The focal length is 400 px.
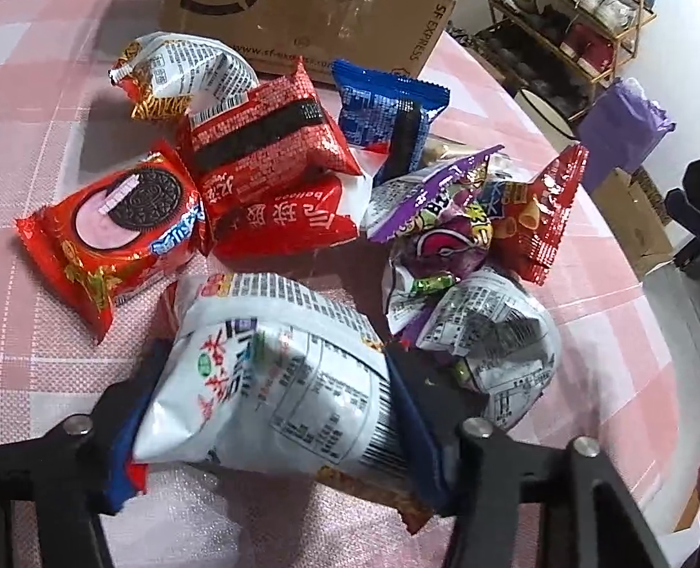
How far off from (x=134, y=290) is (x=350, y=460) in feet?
0.325

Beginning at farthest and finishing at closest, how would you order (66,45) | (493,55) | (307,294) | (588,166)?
1. (493,55)
2. (588,166)
3. (66,45)
4. (307,294)

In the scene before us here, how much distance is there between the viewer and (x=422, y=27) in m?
0.243

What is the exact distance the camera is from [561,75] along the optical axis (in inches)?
54.27

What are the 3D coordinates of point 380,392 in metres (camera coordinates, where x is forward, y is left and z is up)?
(0.096, -0.008, -0.027)

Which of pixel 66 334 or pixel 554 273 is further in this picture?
pixel 554 273

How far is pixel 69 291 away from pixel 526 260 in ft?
0.640

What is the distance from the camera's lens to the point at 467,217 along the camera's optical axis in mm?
161

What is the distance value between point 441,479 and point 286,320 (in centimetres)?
5.3

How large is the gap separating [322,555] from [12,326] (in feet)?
0.476

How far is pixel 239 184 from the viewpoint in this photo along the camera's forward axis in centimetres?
14.6

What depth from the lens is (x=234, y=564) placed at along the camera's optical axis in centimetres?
10.7

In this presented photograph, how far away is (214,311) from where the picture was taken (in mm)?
96

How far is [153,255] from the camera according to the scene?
4.97 inches

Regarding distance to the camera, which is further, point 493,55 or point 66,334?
point 493,55

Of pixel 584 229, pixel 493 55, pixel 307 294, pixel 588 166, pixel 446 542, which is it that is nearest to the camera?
pixel 307 294

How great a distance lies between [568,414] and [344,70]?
0.239 m

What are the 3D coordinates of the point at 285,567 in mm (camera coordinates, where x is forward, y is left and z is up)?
(114, 17, -102)

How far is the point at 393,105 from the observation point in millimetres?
190

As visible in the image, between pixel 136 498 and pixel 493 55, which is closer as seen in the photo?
pixel 136 498

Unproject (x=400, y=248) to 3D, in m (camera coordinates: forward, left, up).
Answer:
(0.169, -0.022, 0.015)

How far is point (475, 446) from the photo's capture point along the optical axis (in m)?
0.075

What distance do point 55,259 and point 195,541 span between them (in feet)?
0.380
